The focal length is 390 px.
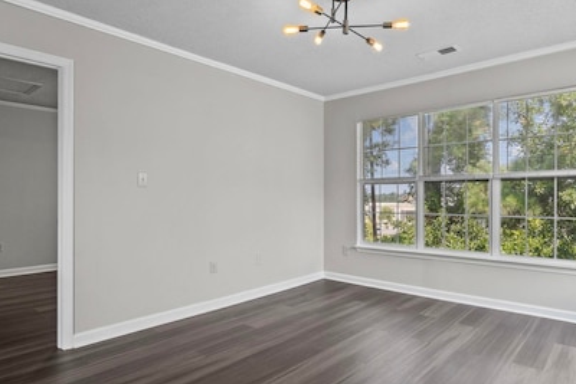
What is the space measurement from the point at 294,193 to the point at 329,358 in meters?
2.68

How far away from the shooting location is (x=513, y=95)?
12.9 feet

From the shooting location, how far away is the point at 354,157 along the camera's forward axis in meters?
5.35

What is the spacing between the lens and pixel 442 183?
14.9ft

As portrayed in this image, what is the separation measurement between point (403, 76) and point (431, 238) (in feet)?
6.58

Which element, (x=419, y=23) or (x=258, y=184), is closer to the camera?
(x=419, y=23)

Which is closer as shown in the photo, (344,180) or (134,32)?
(134,32)

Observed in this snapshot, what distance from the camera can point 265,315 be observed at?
3949 mm

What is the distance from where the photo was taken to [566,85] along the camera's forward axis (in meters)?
3.61

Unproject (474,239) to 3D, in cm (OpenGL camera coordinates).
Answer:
(214, -54, -428)

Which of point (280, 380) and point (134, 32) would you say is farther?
point (134, 32)

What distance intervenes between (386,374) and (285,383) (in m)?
0.70

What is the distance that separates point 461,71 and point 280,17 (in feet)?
7.59

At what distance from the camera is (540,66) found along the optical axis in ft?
12.4

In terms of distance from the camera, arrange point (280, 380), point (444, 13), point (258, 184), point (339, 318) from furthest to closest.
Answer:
point (258, 184) → point (339, 318) → point (444, 13) → point (280, 380)

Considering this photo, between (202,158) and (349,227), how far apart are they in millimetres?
2298

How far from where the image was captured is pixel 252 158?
15.5 feet

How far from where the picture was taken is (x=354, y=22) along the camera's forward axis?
3247 millimetres

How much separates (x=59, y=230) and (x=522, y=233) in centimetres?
436

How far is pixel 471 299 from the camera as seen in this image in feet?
13.7

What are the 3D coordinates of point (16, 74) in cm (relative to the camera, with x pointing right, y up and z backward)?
(-318, 139, -480)

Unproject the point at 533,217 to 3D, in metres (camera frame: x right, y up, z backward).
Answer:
(2.55, -0.27, -3.85)

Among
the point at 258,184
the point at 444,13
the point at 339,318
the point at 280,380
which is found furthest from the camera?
the point at 258,184
